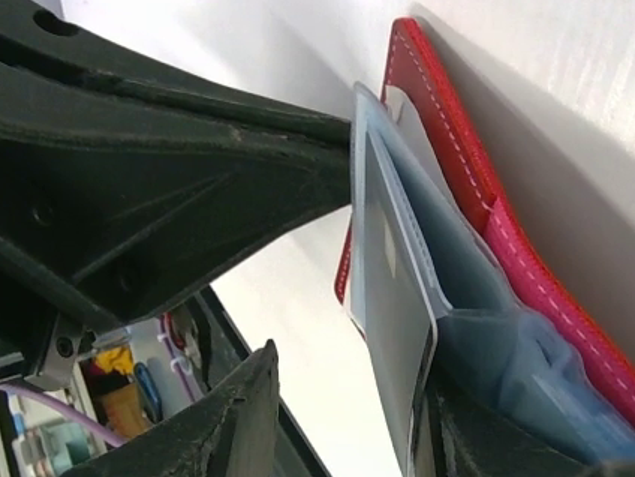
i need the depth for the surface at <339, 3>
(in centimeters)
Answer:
16.1 cm
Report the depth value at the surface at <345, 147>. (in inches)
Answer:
6.0 in
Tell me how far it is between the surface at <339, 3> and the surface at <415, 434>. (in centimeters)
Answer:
11.2 cm
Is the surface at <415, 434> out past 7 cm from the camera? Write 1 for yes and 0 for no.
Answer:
1
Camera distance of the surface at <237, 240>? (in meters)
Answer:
0.163 m
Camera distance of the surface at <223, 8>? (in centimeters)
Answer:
23.3 cm
